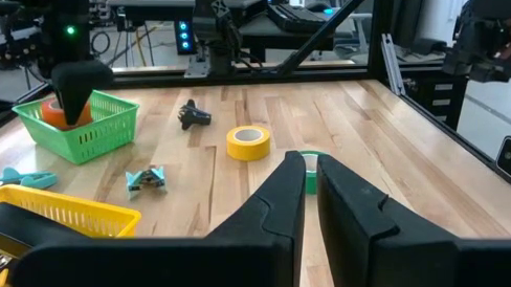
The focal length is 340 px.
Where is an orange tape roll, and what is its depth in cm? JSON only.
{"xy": [51, 110], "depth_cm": 46.4}
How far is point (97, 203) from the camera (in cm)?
28.3
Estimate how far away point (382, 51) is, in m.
0.753
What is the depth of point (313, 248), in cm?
32.4
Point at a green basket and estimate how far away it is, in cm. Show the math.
Location: (91, 140)
Endpoints: (32, 136), (135, 119)
Apparent size = sqrt((135 - 32)^2 + (136 - 119)^2) = 104 px
Physical size: about 14.8 cm
Depth = focal length * physical size / apparent size = 340 * 14.8 / 104 = 48.4 cm
